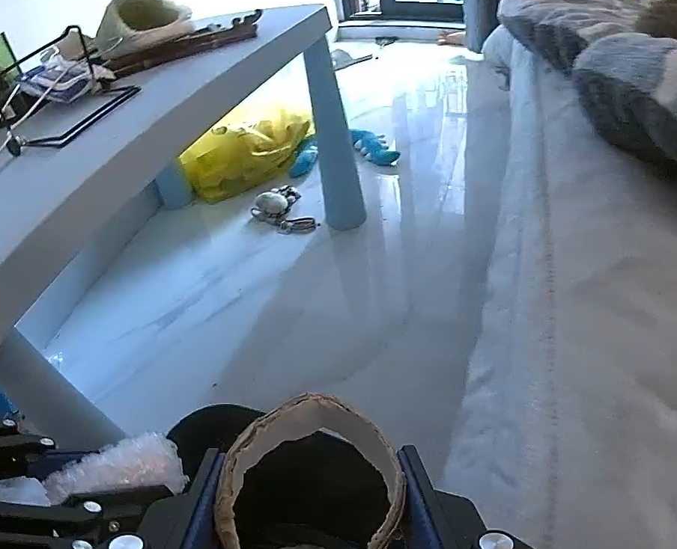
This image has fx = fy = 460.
In this photo, of the spot at (507,143) and the spot at (299,256), the one closer to the camera is the spot at (299,256).
When the spot at (64,126) and the spot at (239,426) are compared by camera distance, the farther is the spot at (64,126).
Along the camera's viewing axis, the spot at (395,442) is 60.4 cm out.
Along the camera's viewing axis, the spot at (428,358) is 69.9 cm out.
In this image, the depth of the spot at (248,244) is roughly 95.8 cm.
